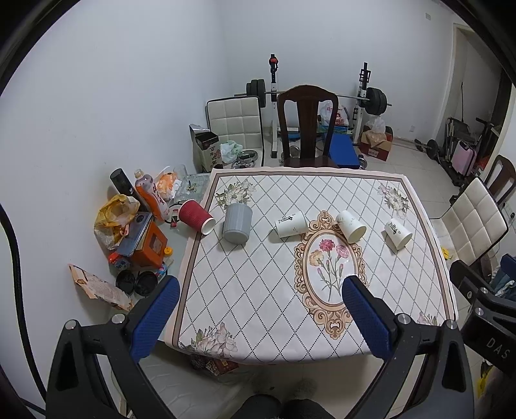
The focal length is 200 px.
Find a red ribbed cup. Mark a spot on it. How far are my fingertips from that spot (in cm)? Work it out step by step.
Where the fingertips would meet: at (259, 269), depth ≈ 13.1 cm
Red ribbed cup: at (196, 216), depth ≈ 59.2 cm
Forward = object depth − fingertip depth = 59.2 − 13.1 = 46.1 cm
Right of the fingertips ≈ -19.6 cm
Down from the fingertips ≈ -4.0 cm
Total distance = √(forward² + right² + down²) = √(46.1² + (-19.6)² + (-4.0)²) = 50.3 cm
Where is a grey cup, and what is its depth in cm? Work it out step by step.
Position in the image: (237, 222)
Edge pixels: (234, 245), (240, 203)
Size in pixels = √((240 − 234)² + (245 − 203)²) = 42 px
Physical size ≈ 12.5 cm
Distance from the camera = focal length × physical size / size in pixels = 200 × 12.5 / 42 = 59.5 cm
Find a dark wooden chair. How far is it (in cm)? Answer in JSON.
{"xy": [306, 126], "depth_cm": 120.1}
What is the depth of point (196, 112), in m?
1.144
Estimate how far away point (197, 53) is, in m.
0.975
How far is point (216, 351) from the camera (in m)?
0.399
